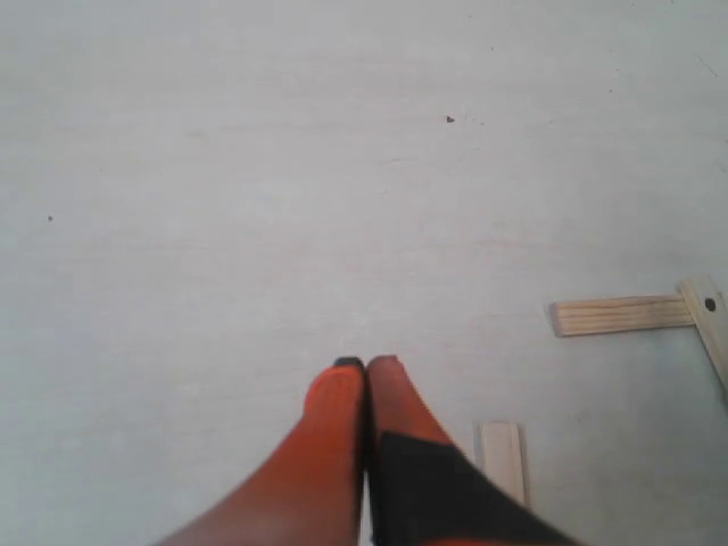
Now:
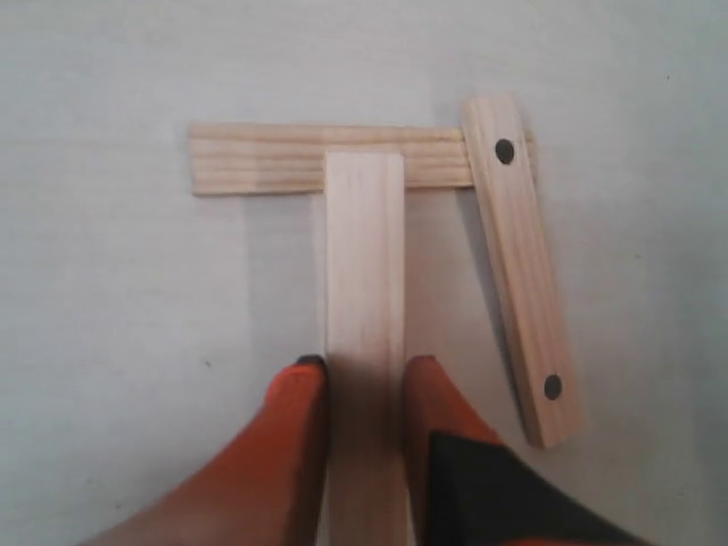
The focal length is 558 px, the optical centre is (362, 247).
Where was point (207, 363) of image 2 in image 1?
[585, 419]
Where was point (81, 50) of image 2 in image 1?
[507, 274]
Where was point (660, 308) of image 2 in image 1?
out of view
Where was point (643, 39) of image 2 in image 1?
out of view
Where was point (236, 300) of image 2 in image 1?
[590, 388]
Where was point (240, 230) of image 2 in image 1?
[585, 352]
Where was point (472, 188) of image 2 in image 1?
[695, 325]
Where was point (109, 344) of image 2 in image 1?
[543, 407]
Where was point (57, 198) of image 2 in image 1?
[511, 340]
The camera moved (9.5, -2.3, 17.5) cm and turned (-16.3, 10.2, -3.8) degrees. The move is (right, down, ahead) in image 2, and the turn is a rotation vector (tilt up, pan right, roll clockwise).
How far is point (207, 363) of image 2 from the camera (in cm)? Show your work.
In image 1: (585, 419)
Lens distortion: small
Without the rotation = (585, 419) rotated by (16.3, -10.2, 3.8) degrees = (463, 260)
Disparity in x = 463 - 207 = 256 px
Pixels from centre = 463 - 362 = 101 px
Depth = (focal length * move right - pixels from centre * move ahead) / disparity = (558 * 9.5 - 101 * 17.5) / 256 = (5301 - 1767.5) / 256 = 3533.5 / 256 = 13.8 cm
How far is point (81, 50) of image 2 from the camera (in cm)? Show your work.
In image 1: (507, 274)
Lens distortion: small
Without the rotation = (507, 274) rotated by (16.3, -10.2, 3.8) degrees = (410, 120)
Disparity in x = 410 - 81 = 329 px
Pixels from centre = 410 - 362 = 48 px
Depth = (focal length * move right - pixels from centre * move ahead) / disparity = (558 * 9.5 - 48 * 17.5) / 329 = (5301 - 840) / 329 = 4461 / 329 = 13.6 cm
